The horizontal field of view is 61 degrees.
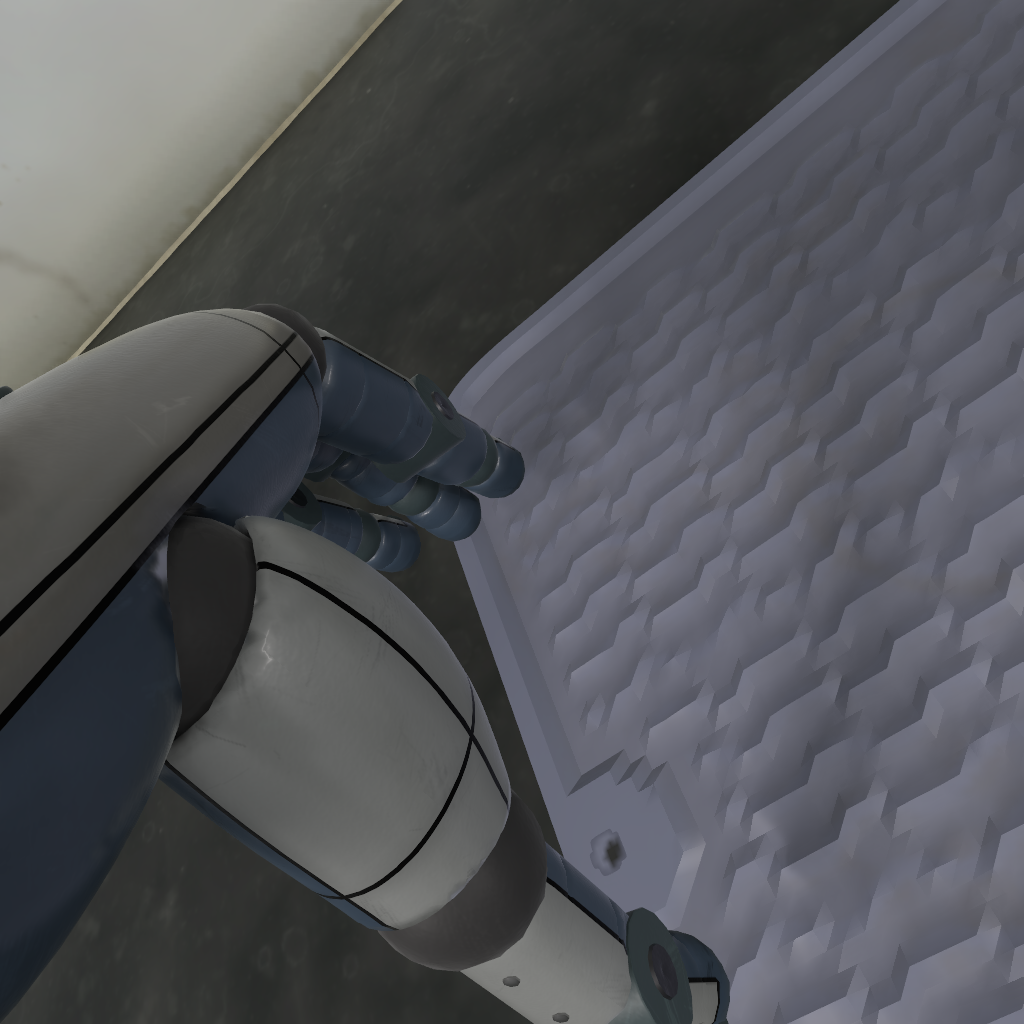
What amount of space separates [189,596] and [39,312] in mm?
474

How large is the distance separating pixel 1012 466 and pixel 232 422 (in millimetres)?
150

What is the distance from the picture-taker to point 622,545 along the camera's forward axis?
21.9 centimetres

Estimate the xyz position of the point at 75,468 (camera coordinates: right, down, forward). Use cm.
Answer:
(-3.8, -0.4, 7.5)

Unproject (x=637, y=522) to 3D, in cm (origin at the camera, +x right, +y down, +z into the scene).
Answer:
(3.2, 0.3, 21.9)

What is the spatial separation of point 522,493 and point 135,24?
1.037 feet

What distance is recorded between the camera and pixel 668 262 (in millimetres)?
248

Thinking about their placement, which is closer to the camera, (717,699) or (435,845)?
(435,845)

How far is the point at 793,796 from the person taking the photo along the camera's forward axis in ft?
0.560

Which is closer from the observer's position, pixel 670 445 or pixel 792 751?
pixel 792 751

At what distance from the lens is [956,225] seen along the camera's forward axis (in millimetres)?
198

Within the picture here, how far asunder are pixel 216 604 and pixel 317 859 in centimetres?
2.9

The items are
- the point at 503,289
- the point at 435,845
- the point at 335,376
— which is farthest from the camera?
the point at 503,289

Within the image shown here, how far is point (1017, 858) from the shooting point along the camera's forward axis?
0.147m

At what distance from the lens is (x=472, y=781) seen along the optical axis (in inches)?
3.67

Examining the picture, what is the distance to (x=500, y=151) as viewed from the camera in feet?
1.062

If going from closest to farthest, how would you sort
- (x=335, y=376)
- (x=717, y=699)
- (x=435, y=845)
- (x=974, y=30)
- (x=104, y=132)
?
(x=435, y=845) → (x=335, y=376) → (x=717, y=699) → (x=974, y=30) → (x=104, y=132)

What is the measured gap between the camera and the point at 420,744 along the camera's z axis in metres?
0.087

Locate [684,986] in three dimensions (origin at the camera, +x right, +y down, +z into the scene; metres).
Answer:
(0.024, 0.067, 0.122)

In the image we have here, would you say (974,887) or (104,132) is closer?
(974,887)

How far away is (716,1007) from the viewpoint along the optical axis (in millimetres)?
131

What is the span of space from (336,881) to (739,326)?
17.8 cm

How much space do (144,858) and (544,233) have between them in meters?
0.247
